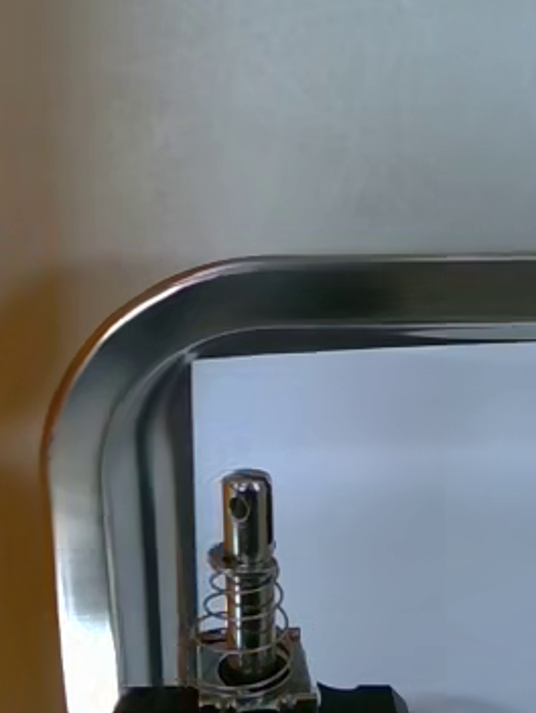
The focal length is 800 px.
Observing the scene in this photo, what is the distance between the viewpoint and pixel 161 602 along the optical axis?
0.17m

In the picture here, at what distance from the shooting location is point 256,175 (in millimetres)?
155

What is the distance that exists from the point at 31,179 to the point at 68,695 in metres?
0.10

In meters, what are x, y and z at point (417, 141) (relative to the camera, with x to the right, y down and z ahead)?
(0.029, -0.042, 0.156)

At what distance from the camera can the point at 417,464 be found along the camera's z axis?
175 millimetres

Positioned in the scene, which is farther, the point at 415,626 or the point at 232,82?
the point at 415,626

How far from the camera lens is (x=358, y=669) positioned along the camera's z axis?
0.625ft

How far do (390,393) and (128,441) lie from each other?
5.6 cm

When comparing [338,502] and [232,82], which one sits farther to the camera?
[338,502]

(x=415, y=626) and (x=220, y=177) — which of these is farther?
(x=415, y=626)

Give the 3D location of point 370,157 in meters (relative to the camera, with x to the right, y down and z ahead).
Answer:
(0.020, -0.039, 0.156)

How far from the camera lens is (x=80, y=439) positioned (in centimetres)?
13.7

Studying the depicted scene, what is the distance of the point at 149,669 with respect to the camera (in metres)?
0.17

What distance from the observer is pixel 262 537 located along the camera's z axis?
0.10 m

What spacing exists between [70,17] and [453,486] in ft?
0.41

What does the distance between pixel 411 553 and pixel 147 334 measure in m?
0.09

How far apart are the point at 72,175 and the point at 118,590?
0.08m

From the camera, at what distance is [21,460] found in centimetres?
16.8

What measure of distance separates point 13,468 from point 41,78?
79mm

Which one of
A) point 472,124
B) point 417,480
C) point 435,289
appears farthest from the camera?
point 417,480

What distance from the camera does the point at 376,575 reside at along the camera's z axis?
0.18 m

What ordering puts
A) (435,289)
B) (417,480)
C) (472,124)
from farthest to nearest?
(417,480) > (472,124) > (435,289)

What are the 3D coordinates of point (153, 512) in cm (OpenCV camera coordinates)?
(-2.4, 3.2, 16.5)
